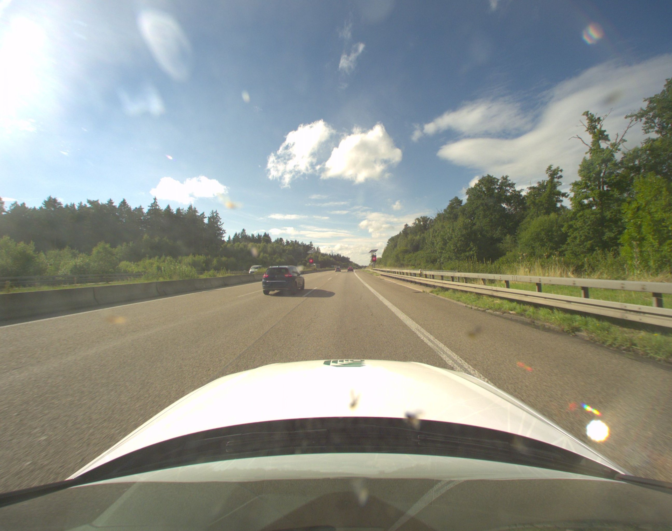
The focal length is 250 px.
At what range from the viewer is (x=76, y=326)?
6.96m

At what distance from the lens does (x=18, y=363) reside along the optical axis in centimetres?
418

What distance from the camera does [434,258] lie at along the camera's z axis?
60149 mm

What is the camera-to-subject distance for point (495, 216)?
71.1 meters

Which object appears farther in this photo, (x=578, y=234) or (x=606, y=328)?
(x=578, y=234)

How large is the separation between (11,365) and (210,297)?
9748 mm

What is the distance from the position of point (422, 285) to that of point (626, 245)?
9979 millimetres

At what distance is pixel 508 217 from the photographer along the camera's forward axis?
72873 millimetres

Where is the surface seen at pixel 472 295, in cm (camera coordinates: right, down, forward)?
(529, 125, 1012)

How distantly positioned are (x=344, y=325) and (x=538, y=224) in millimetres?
55244

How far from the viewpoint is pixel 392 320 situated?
717cm

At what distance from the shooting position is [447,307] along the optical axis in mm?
9320

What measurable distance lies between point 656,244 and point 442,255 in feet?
161

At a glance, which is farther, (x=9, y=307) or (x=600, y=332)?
(x=9, y=307)

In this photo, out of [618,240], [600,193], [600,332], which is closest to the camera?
[600,332]

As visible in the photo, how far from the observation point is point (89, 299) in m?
10.5

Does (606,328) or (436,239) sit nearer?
(606,328)

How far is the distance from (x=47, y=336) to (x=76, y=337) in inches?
34.2

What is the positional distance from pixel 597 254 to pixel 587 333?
48.3 ft

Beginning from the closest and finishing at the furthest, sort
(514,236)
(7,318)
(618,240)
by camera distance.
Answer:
(7,318), (618,240), (514,236)

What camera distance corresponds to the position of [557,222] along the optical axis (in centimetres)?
4516

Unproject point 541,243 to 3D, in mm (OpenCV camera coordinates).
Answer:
(36610, -3751, 45817)

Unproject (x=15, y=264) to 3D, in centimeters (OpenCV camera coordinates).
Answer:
(-3433, 4, 2652)
